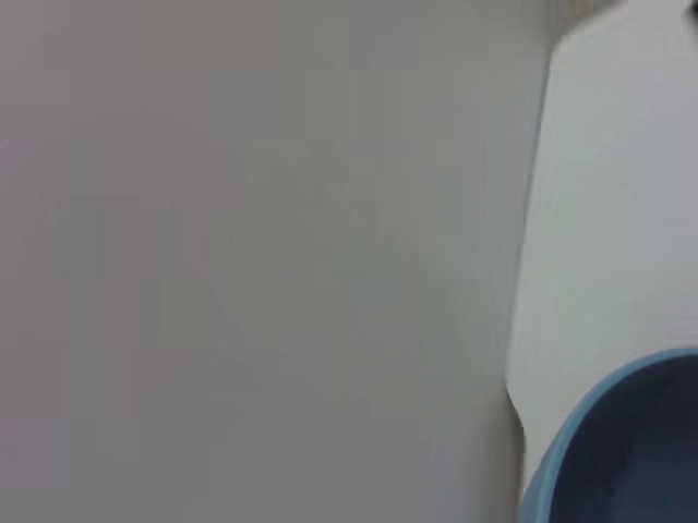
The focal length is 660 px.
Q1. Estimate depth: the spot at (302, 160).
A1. 41.5 centimeters.

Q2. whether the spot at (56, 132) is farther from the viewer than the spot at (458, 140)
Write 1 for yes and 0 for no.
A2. 0

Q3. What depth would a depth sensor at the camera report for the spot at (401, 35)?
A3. 50.7 centimeters.

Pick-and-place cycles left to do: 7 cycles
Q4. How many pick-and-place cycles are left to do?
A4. There are 7 cycles left to do.

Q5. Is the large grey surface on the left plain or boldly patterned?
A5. The large grey surface is plain, with no bold pattern.

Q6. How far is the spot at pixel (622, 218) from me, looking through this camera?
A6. 49.5 centimeters.

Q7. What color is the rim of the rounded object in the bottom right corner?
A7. Blue

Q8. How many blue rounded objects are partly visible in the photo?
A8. One

